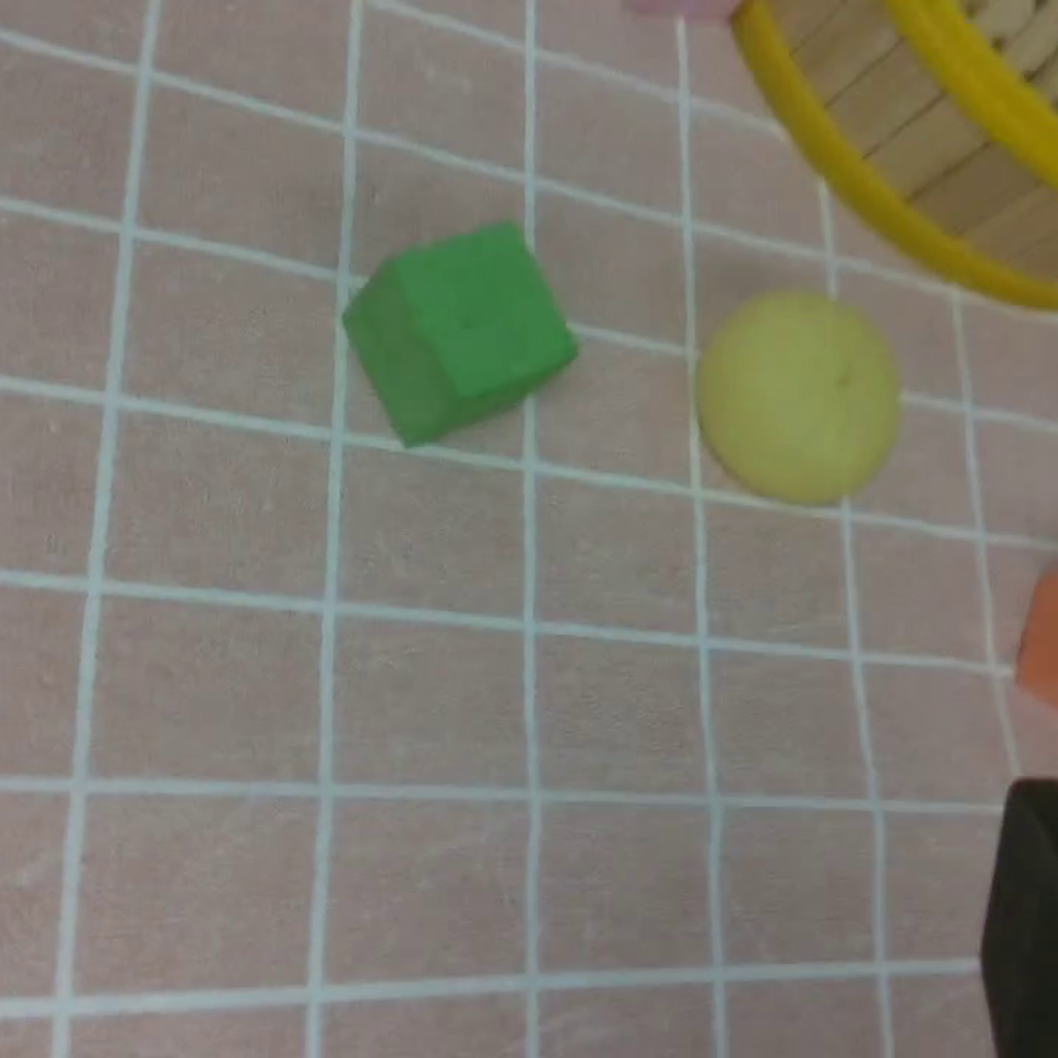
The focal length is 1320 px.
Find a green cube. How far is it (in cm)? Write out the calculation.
Location: (465, 340)
Endpoints: (367, 373), (547, 285)
Size in the image = √((547 − 367)² + (373 − 285)²) = 200 px
Actual size ≈ 4.5 cm
Depth = focal length × actual size / size in the image = 1320 × 4.5 / 200 = 29.7 cm
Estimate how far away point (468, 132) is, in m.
0.337
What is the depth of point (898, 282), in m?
0.398
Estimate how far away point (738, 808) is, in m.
0.320
